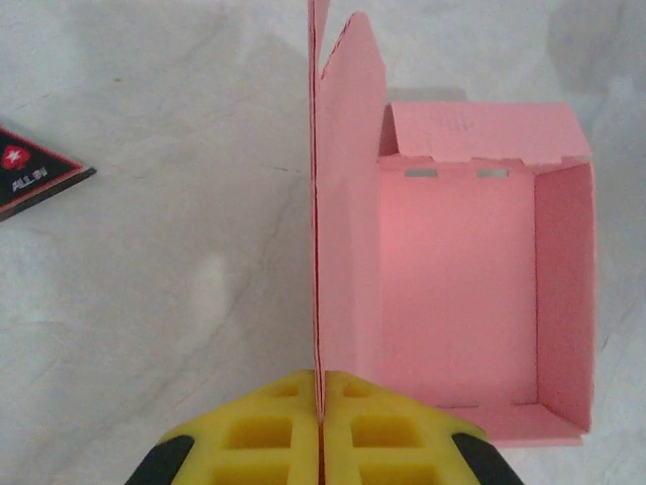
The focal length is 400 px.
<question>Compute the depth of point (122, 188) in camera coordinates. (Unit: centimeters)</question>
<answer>I'd say 25.0 cm.</answer>
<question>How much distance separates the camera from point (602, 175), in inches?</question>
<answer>It's 12.1 in away.</answer>
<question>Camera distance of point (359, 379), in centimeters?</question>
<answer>The depth is 8.3 cm.</answer>
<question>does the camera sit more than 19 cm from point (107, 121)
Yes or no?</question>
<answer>Yes</answer>
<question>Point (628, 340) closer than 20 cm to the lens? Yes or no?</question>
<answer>No</answer>
